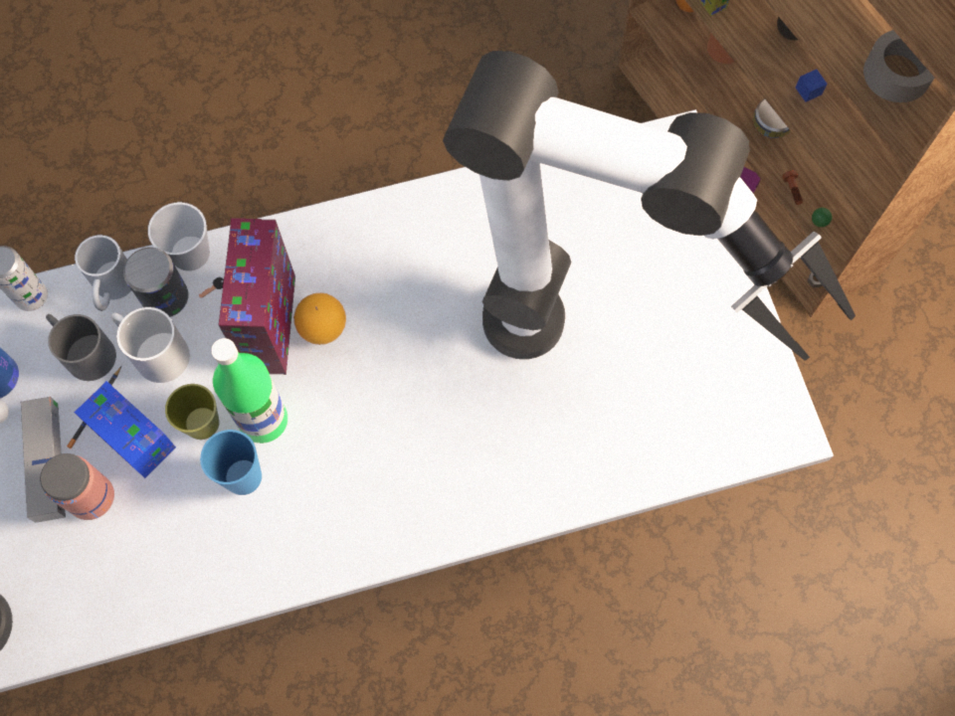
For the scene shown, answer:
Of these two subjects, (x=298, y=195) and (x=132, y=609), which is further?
(x=298, y=195)

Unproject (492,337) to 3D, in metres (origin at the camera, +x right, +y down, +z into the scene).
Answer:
(0.023, -0.031, 1.822)

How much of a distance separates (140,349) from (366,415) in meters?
0.37

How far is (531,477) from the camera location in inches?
70.08

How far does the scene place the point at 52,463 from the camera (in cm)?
165.4

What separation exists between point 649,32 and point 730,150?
4.306ft

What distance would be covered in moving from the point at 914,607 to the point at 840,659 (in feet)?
0.62

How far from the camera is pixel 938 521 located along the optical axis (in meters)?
2.43

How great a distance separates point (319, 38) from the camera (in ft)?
9.28

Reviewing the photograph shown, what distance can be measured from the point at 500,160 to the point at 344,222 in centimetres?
65.6

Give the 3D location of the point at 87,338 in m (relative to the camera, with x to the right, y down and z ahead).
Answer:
(-0.605, -0.030, 1.852)

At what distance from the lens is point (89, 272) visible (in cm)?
185.9

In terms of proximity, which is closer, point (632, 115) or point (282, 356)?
point (282, 356)

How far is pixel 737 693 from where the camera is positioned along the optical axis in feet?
7.59

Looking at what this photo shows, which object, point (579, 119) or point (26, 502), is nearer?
point (579, 119)

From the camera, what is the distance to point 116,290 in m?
1.85

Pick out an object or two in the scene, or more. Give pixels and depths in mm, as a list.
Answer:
- cup (181, 235): 1904 mm

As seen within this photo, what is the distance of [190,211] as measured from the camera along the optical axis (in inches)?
72.78
